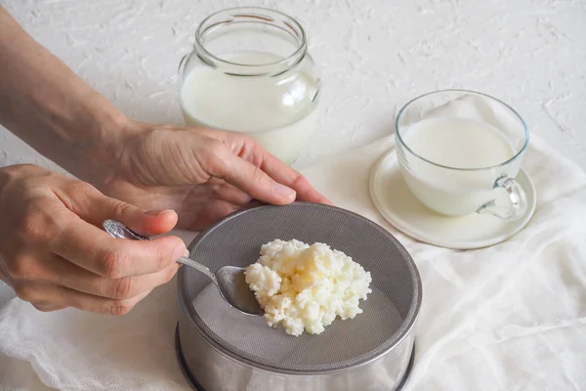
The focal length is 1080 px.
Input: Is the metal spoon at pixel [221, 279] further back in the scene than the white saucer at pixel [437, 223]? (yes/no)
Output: no
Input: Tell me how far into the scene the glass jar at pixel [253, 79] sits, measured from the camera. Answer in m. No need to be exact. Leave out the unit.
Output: 0.90
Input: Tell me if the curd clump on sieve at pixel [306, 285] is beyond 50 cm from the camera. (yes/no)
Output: yes
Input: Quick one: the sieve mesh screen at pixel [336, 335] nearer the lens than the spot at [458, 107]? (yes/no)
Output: yes
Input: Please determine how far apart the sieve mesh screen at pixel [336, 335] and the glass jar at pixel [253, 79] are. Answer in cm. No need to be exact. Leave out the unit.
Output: 25
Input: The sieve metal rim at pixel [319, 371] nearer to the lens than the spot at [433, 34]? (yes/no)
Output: yes
